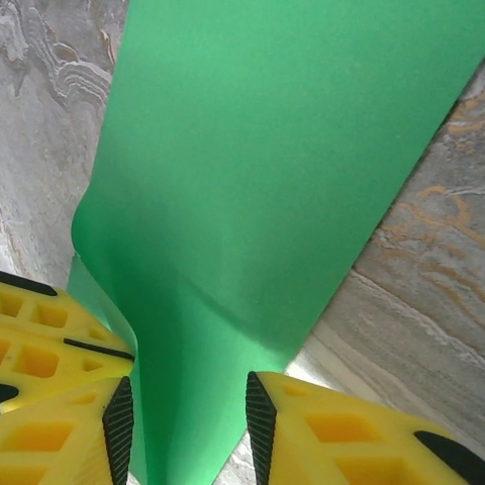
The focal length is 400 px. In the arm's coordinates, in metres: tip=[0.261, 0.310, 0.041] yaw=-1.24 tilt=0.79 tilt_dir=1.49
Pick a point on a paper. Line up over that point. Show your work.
Paper: at (264, 152)
Spot straight below the gripper: (251, 354)
Gap right in the picture ≈ 0.006 m
Gap up in the picture ≈ 0.056 m
Picture right, in the arm's axes = (cos(yaw), sin(yaw)) = (cos(-1.24), sin(-1.24)) = (0.325, -0.946)
Picture up, in the arm's axes = (-sin(yaw), cos(yaw)) = (0.946, 0.325)
Move = gap right × picture right + gap up × picture up = 0.006 × (0.325, -0.946) + 0.056 × (0.946, 0.325) = (0.055, 0.013) m
Target = tip + move = (0.261, 0.310) + (0.055, 0.013) = (0.316, 0.323) m
Length of the move = √(0.055² + 0.013²) = 0.057 m
Lined up already (within 0.02 m)? 0.057 ≥ 0.02, so no
